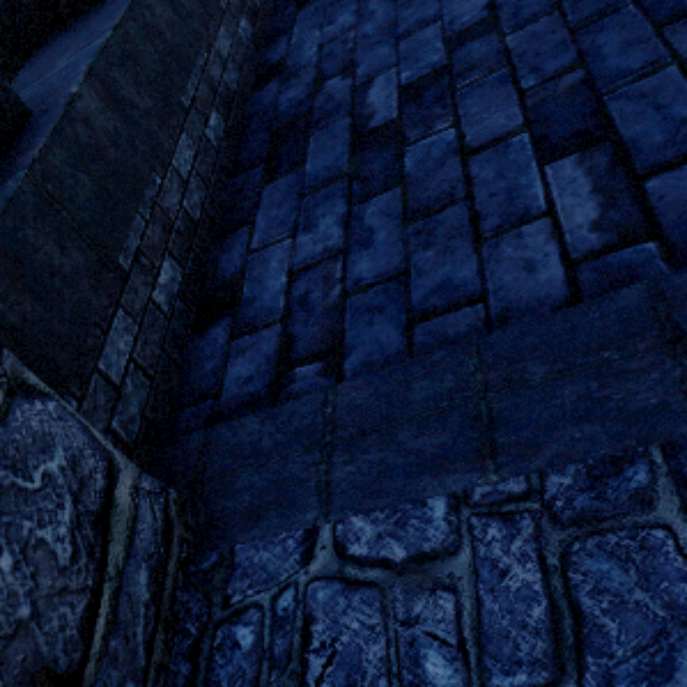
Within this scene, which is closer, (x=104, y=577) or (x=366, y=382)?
(x=104, y=577)

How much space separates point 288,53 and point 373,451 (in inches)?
156

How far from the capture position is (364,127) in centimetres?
406

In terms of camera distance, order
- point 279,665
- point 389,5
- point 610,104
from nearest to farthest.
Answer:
1. point 279,665
2. point 610,104
3. point 389,5

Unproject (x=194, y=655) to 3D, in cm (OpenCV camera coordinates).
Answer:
(-45, 94, 209)

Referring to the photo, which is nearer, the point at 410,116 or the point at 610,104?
the point at 610,104

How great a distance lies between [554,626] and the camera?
66.9 inches

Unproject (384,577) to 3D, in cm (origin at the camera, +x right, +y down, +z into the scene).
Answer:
(11, 65, 199)

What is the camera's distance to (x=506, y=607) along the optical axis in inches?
70.0

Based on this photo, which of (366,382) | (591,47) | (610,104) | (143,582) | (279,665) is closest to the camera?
(279,665)

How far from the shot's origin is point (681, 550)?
5.57 feet

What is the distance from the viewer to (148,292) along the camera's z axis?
325cm

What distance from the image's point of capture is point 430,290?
2.81 metres

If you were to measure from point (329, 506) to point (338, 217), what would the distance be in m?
1.66

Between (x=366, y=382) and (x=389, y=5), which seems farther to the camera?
(x=389, y=5)

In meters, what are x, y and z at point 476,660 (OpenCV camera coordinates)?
(0.31, 0.75, 1.72)

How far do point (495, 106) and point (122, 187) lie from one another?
1.73 m

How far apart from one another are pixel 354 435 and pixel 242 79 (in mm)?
3622

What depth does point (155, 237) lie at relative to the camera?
3.46m

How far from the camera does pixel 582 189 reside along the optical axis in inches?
111

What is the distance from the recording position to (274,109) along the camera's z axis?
4.88 m

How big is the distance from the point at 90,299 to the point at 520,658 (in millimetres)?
2029

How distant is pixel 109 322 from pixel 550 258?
5.53ft
